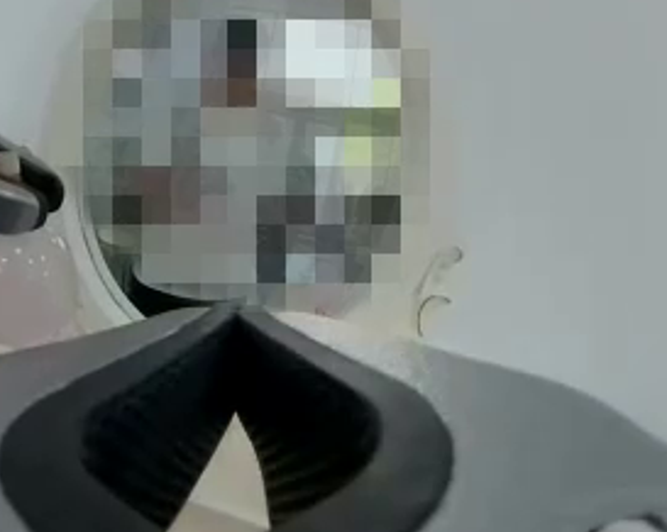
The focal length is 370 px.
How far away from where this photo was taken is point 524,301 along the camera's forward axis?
0.495 metres

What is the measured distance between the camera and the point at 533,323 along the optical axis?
0.505m

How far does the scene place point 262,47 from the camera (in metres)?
0.411

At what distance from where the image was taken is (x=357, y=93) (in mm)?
432

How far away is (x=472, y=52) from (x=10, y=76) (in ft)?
2.220

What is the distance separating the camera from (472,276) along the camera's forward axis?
1.557ft

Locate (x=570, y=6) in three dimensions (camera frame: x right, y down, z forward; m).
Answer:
(0.368, -0.331, 0.423)

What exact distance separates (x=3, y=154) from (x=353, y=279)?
398mm

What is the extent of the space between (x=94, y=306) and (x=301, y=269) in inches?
11.33

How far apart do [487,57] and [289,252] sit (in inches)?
13.97

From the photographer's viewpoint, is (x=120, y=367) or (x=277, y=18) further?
(x=277, y=18)

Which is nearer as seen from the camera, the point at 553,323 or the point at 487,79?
the point at 487,79

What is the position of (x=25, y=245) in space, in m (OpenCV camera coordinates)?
(-0.159, 0.001, 0.157)

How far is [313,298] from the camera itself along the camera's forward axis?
1.600ft

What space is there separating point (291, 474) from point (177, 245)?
0.431 metres

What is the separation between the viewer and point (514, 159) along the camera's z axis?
451 millimetres

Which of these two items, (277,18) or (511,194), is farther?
(511,194)

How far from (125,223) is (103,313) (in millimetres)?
130

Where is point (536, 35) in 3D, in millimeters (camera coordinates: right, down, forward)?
(292, -281, 423)

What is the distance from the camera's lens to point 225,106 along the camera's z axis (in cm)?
42.8

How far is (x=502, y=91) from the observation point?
430 mm
